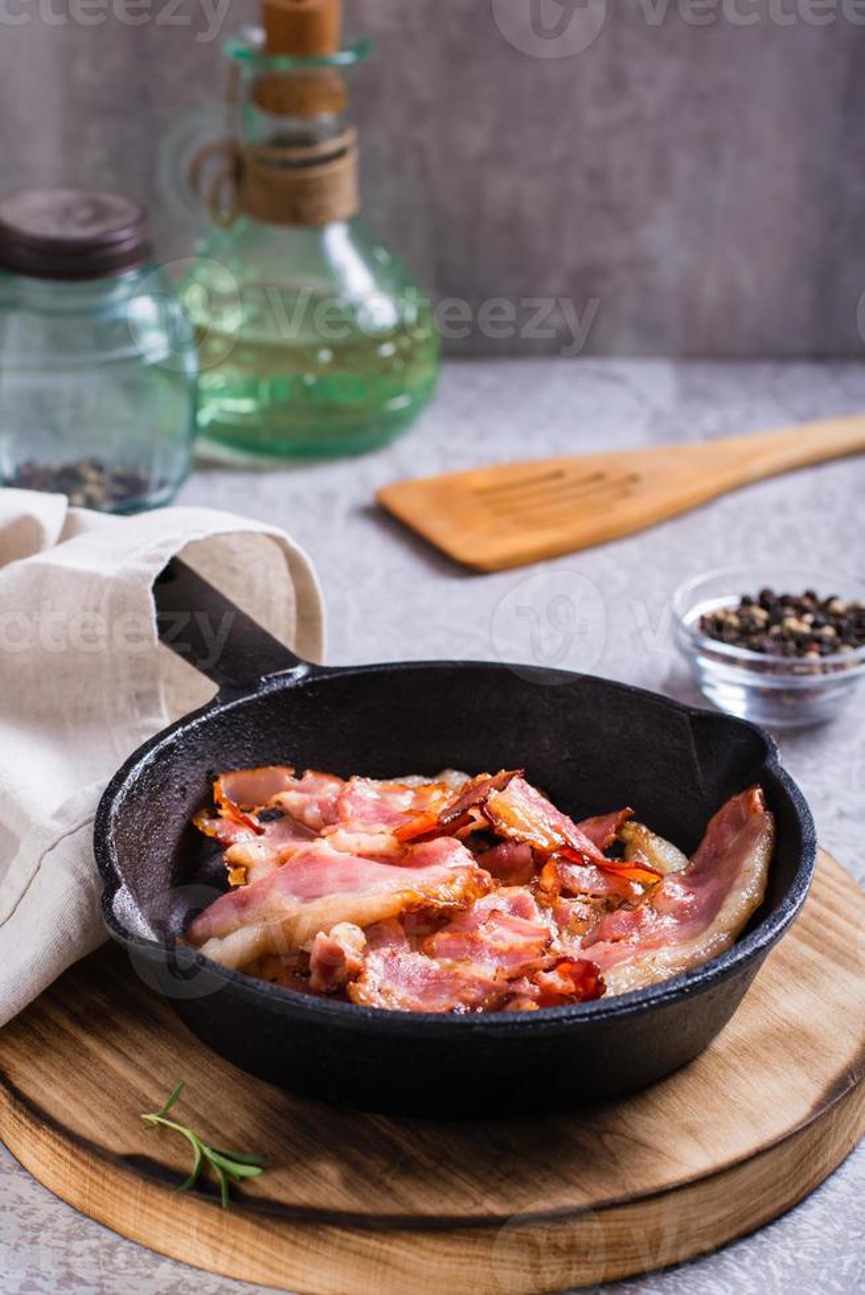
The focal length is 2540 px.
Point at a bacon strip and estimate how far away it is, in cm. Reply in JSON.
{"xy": [332, 899], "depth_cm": 56.1}
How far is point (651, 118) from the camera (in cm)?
95.7
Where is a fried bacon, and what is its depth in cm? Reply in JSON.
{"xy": [464, 892], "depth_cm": 56.7}
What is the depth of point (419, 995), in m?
0.538
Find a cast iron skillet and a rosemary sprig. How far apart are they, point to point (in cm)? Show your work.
Cast iron skillet: pixel (402, 741), depth ≈ 65.1 cm
Rosemary sprig: pixel (206, 1154), depth ≈ 53.1 cm
Difference across the image ≈ 9.1 cm
Depth difference = 65.1 − 53.1 = 12.0 cm
Total distance = √(difference across the image² + depth difference²) = √(9.1² + 12.0²) = 15.1 cm
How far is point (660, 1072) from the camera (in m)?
0.549
